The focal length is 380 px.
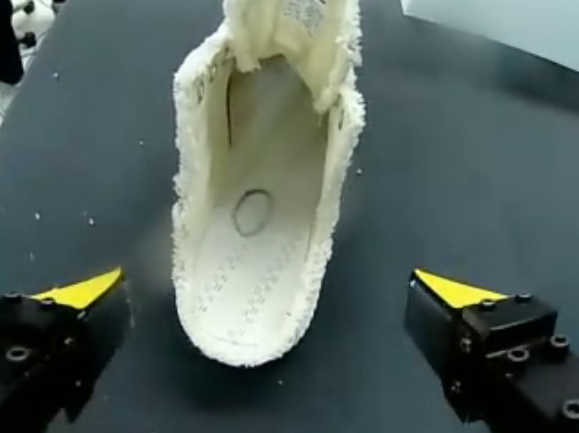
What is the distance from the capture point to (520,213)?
0.893 feet

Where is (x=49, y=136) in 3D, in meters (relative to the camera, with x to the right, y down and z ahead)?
(-0.177, -0.052, 0.233)

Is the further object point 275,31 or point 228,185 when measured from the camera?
point 228,185

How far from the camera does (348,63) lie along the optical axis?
15.0cm

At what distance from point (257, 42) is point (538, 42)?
357 mm

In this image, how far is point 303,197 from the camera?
0.223 metres

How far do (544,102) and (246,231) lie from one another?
0.343m

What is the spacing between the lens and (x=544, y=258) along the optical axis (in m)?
0.261

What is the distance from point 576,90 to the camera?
348 millimetres

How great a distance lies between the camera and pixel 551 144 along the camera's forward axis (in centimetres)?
30.7

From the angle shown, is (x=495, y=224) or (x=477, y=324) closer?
(x=477, y=324)

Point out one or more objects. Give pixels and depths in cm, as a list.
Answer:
- shoe [260, 169]: 22.9 cm

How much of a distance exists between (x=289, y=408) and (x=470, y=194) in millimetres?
201

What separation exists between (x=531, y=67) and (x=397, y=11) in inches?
6.92

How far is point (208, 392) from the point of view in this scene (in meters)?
0.199

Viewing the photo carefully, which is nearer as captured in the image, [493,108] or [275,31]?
[275,31]

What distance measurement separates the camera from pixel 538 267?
10.15 inches

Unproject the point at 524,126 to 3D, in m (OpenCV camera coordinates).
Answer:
(0.229, -0.077, 0.307)
